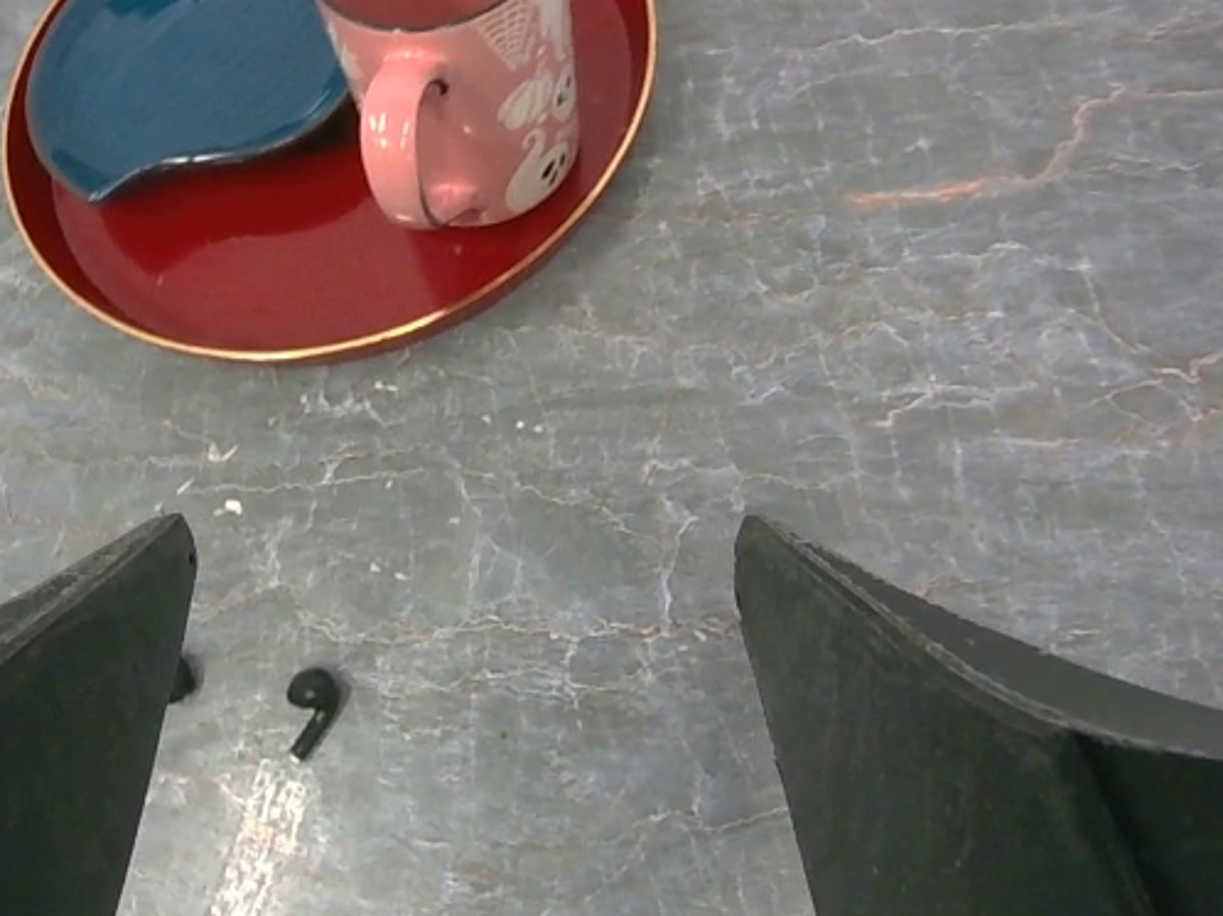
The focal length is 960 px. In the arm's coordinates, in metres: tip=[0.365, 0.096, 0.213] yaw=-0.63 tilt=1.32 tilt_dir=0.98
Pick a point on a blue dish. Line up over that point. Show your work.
Blue dish: pixel (187, 55)
Spot straight below the gripper: (558, 720)
Error right in the picture ≈ -0.158 m
Error up in the picture ≈ 0.302 m
Picture right, in the arm's axes = (cos(yaw), sin(yaw)) = (cos(-0.63), sin(-0.63)) = (0.808, -0.589)
Picture up, in the arm's axes = (-sin(yaw), cos(yaw)) = (0.589, 0.808)
Move = error right × picture right + error up × picture up = -0.158 × (0.808, -0.589) + 0.302 × (0.589, 0.808) = (0.050, 0.337) m
New position = tip + move = (0.365, 0.096) + (0.050, 0.337) = (0.415, 0.433) m
Length of the move = √(0.050² + 0.337²) = 0.341 m
Lined up already (within 0.02 m)? 0.341 ≥ 0.02, so no
